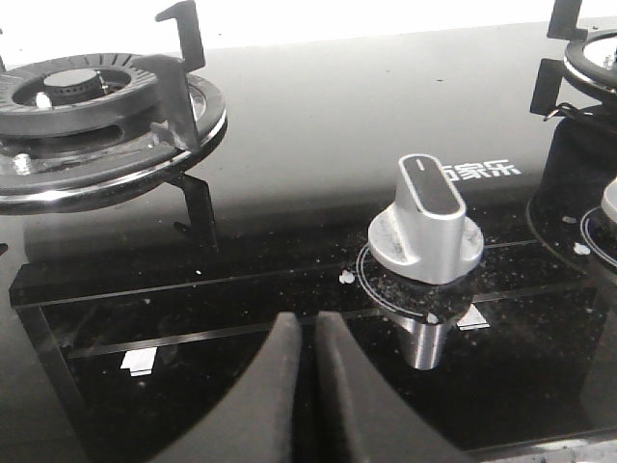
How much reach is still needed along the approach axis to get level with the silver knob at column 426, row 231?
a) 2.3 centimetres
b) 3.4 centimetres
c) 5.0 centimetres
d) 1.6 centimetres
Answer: c
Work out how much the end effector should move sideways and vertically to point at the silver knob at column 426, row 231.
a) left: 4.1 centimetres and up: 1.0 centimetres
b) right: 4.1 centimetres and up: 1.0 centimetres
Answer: b
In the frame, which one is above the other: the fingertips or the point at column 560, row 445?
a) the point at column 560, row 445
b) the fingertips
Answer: b
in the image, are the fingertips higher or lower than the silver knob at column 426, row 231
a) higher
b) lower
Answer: b
